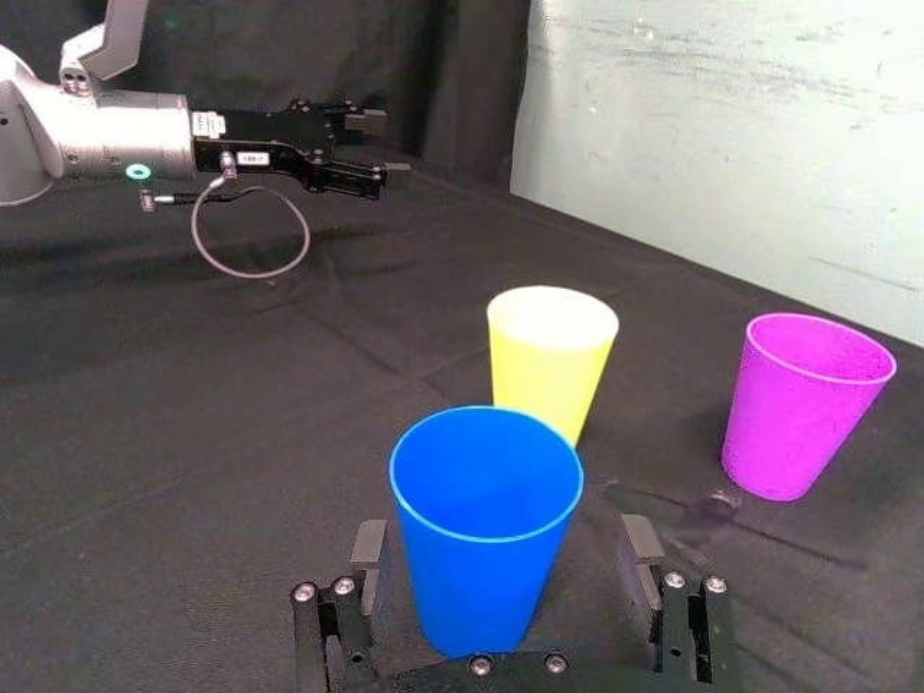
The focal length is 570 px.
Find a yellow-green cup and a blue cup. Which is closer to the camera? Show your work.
Yellow-green cup: pixel (553, 332), depth ≈ 30.7 cm
Blue cup: pixel (485, 480), depth ≈ 22.9 cm
Comparison: 22.9 < 30.7
Answer: blue cup
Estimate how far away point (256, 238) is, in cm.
55.5
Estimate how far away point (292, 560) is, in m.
0.248
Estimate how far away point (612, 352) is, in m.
0.408
